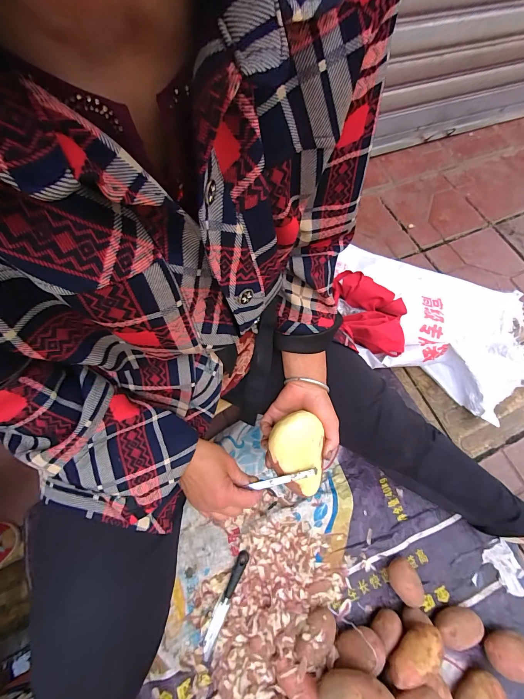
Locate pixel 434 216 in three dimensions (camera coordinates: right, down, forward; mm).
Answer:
(611, -471, 1100)

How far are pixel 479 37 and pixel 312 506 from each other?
1.436m

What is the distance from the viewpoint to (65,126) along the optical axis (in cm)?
13.5

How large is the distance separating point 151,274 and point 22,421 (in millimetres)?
217

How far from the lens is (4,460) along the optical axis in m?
0.725

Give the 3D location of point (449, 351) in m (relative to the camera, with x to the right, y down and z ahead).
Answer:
(0.459, 0.004, 0.759)

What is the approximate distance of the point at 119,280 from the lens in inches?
7.73

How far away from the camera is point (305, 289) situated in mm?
430

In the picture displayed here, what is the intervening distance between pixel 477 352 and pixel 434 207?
23.91 inches

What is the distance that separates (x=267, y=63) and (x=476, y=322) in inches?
37.56

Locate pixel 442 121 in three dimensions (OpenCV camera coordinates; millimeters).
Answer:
(701, -883, 1204)

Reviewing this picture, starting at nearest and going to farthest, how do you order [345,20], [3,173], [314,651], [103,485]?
[3,173] → [345,20] → [103,485] → [314,651]

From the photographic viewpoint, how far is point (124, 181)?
6.22 inches

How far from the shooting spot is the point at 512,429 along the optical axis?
0.805 meters

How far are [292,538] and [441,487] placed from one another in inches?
13.01

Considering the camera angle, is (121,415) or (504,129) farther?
(504,129)

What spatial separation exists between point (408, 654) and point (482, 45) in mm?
1599

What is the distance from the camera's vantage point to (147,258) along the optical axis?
0.201m

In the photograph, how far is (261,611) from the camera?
2.030 feet

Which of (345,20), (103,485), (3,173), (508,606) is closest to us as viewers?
(3,173)

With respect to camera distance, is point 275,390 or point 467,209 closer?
point 275,390

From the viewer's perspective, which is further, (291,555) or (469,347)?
(469,347)

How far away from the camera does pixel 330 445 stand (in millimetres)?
446
